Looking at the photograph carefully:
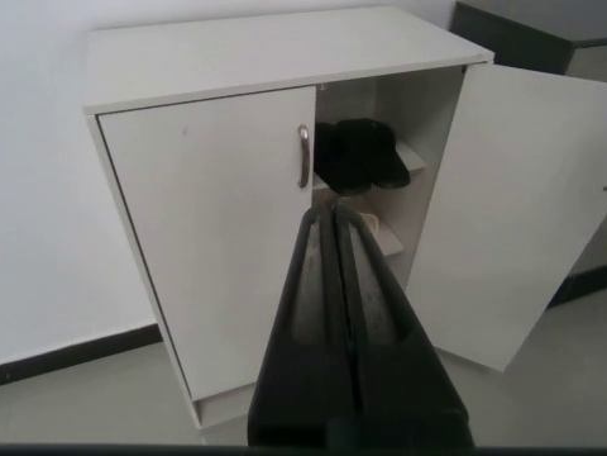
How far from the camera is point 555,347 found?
1153 mm

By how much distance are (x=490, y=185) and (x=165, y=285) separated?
52.5cm

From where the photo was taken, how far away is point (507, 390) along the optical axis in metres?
1.06

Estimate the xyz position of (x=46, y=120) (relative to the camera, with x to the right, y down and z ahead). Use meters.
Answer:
(-0.424, -0.176, 0.669)

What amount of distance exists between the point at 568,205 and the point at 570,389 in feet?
2.34

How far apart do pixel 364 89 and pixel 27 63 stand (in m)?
0.59

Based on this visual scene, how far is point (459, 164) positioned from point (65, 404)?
39.80 inches

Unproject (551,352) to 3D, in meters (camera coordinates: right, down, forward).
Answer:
(0.694, 0.348, 1.148)

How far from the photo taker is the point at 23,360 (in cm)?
95.6

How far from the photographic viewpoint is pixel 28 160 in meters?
0.70

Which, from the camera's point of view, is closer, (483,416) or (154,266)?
(154,266)

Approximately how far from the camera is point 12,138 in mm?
668

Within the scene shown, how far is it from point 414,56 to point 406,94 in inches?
8.76

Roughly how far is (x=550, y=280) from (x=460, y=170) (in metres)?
0.27

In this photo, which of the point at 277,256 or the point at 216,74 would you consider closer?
the point at 216,74

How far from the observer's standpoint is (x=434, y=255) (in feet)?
2.56

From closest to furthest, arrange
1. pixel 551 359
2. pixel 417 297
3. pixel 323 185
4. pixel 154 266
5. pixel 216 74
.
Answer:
pixel 216 74, pixel 154 266, pixel 323 185, pixel 417 297, pixel 551 359

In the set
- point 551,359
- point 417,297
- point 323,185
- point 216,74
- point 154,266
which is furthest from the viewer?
point 551,359

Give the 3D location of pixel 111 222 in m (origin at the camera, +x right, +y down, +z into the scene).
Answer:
(-0.384, -0.011, 0.817)

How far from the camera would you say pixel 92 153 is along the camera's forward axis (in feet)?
2.37

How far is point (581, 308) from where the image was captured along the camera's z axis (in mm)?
1254

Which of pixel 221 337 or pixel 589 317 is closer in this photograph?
pixel 221 337

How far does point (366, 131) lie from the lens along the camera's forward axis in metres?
0.76
